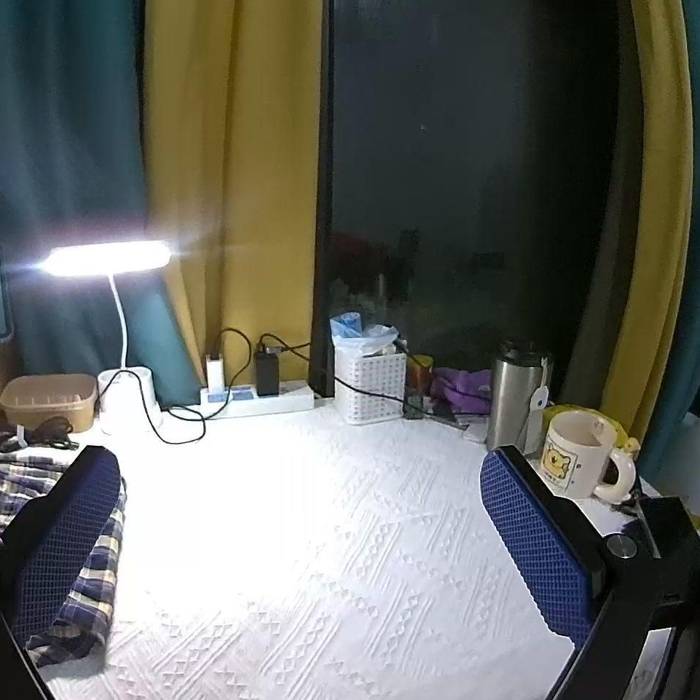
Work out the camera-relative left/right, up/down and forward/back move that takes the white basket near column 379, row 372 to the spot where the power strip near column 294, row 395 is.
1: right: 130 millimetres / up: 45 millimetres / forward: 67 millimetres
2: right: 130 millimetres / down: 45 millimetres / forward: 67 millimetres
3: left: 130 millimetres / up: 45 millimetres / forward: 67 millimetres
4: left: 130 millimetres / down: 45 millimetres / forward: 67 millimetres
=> 4
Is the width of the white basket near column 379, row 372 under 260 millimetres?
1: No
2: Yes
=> 2
